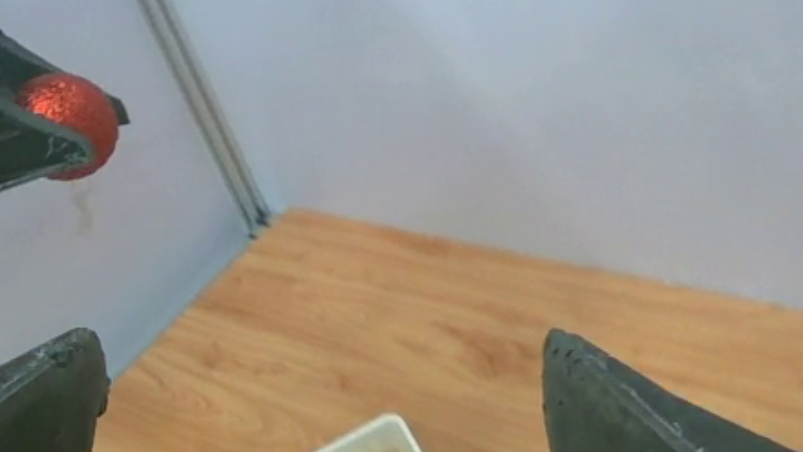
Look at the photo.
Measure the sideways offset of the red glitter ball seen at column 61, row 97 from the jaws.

About 0.145 m to the left, I think.

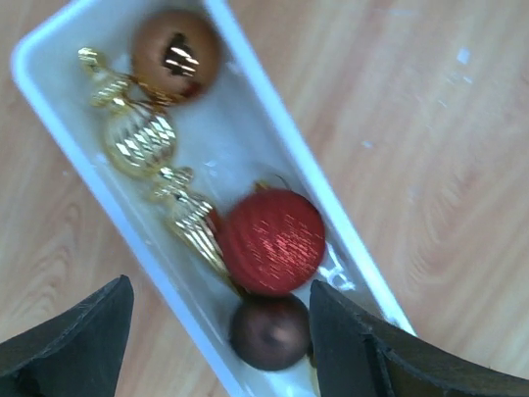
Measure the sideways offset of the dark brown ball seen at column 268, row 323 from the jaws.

About 0.026 m to the right, I think.

